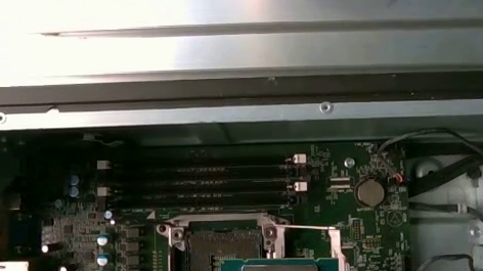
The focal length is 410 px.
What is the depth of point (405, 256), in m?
0.308
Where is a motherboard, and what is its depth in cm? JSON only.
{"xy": [143, 226], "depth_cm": 31.4}
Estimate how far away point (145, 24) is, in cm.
34.0
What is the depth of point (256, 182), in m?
0.314
